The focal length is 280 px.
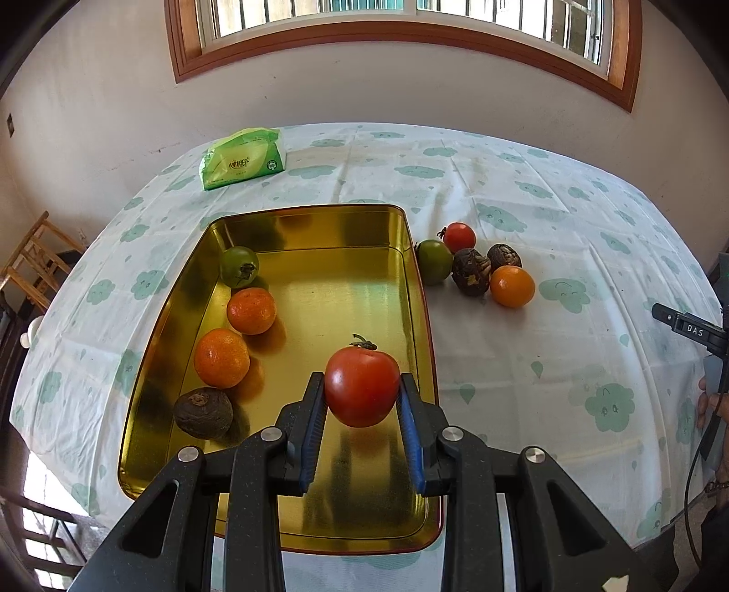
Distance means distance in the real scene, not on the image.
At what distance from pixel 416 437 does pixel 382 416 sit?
3.2cm

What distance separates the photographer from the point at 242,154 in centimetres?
34.3

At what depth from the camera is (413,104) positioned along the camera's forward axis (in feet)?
2.097

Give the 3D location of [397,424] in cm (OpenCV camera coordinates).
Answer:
(2.1, 7.2, 16.4)

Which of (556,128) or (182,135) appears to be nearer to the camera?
(556,128)

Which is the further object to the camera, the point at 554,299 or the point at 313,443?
the point at 554,299

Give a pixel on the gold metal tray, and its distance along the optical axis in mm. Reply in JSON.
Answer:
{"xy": [319, 228], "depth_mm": 239}

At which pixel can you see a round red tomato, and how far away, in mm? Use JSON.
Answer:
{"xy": [362, 386], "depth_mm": 103}

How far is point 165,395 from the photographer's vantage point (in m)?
0.154

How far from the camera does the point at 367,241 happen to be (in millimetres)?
248

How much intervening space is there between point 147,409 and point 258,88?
0.903 meters

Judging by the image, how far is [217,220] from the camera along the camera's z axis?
221mm

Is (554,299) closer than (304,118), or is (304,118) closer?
(554,299)

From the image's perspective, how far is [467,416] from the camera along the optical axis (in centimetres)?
16.4

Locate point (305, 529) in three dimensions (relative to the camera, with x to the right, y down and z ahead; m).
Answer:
(-0.034, 0.127, 0.123)

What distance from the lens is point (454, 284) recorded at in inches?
9.12

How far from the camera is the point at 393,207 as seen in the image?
21.7 centimetres

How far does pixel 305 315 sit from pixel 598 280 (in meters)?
0.316

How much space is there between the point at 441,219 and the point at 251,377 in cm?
24.6

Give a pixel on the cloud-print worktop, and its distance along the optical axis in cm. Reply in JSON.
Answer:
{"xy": [547, 364], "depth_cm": 18.1}
